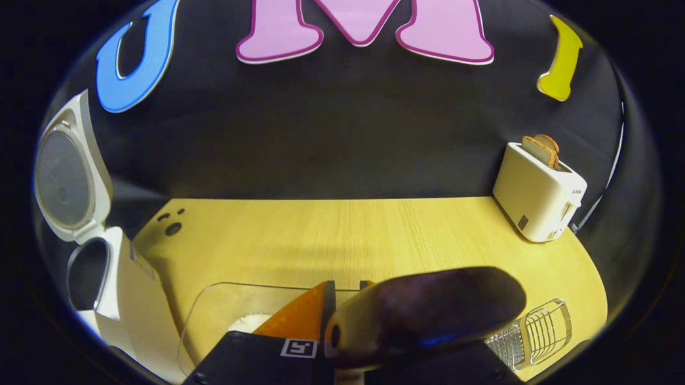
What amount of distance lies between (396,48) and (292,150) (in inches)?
10.03

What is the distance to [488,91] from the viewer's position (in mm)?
260

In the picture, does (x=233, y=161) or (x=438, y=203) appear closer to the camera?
(x=233, y=161)

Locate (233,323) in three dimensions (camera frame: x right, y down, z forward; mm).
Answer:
(-153, 209, 212)

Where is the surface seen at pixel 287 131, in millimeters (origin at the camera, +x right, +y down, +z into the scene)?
(-90, -113, 325)

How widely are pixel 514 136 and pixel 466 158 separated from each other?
0.144 m

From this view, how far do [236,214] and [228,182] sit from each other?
3.43 inches

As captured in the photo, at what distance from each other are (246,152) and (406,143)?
29.1 centimetres

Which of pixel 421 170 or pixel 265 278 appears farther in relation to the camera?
pixel 421 170

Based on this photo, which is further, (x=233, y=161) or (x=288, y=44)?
(x=233, y=161)

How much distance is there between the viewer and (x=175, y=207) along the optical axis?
1.494 ft

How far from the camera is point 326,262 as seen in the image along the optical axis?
0.328 m

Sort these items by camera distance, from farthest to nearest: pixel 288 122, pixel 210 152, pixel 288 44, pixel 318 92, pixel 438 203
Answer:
pixel 438 203
pixel 210 152
pixel 288 122
pixel 318 92
pixel 288 44

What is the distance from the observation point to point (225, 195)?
455mm

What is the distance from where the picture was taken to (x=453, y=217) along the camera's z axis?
40.2cm

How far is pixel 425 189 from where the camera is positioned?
1.440 ft

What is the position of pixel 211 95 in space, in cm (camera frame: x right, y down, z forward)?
(-20.4, -17.3, 24.9)

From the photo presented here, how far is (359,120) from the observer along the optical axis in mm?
314

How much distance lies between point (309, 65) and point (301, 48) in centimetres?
3.4

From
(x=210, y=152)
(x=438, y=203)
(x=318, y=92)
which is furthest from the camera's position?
(x=438, y=203)

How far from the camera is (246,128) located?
0.310 metres

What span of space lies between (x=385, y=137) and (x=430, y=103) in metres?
0.103

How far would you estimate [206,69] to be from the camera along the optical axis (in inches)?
8.22
